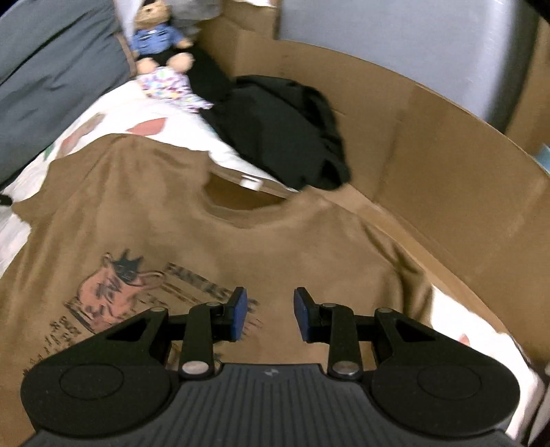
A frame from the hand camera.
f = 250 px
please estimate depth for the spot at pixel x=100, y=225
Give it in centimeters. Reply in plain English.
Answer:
From the lens, the spot at pixel x=100, y=225 is about 30.3 cm away.
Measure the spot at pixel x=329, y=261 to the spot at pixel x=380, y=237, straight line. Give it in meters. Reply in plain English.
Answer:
The spot at pixel x=329, y=261 and the spot at pixel x=380, y=237 sit about 0.076 m from each other.
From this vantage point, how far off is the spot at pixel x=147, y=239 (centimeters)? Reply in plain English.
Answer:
The spot at pixel x=147, y=239 lies at roughly 30.1 cm from the camera.
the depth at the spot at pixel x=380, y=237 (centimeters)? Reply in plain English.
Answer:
The spot at pixel x=380, y=237 is at a depth of 30.4 cm.
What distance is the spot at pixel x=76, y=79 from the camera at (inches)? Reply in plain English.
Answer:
In camera coordinates, the spot at pixel x=76, y=79 has a depth of 13.9 in.
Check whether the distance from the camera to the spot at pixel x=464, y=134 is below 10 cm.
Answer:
No
